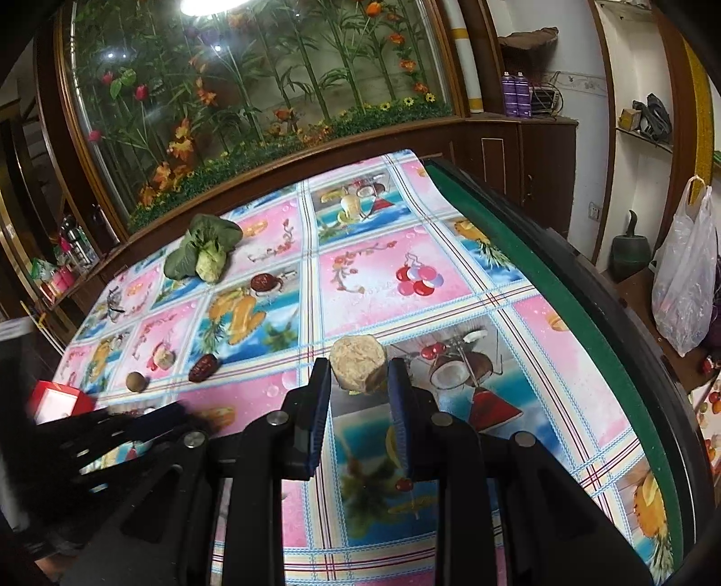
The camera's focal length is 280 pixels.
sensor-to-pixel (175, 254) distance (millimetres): 334
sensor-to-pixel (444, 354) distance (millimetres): 167
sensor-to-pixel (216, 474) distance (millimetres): 63
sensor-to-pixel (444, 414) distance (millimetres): 79
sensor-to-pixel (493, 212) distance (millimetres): 274
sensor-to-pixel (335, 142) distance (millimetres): 967
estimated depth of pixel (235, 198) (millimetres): 1032
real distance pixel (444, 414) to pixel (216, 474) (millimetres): 73
